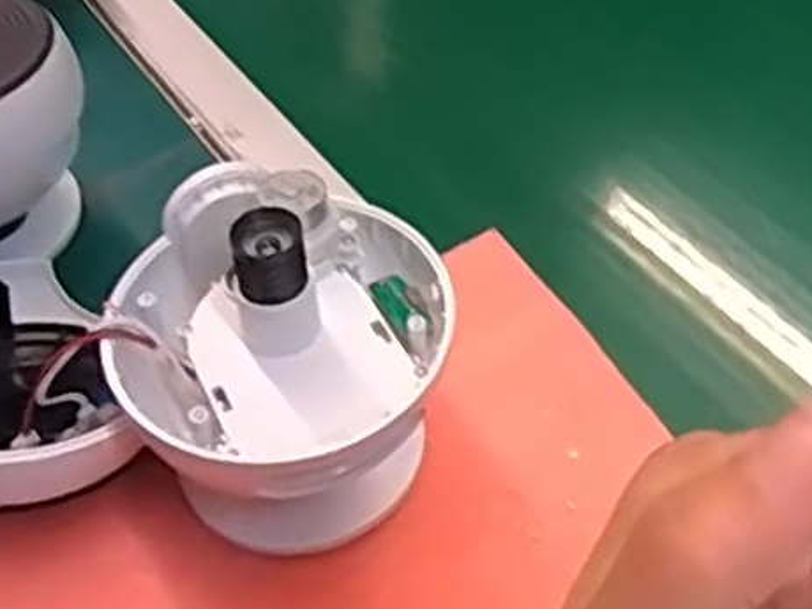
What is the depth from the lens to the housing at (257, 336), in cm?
39.5
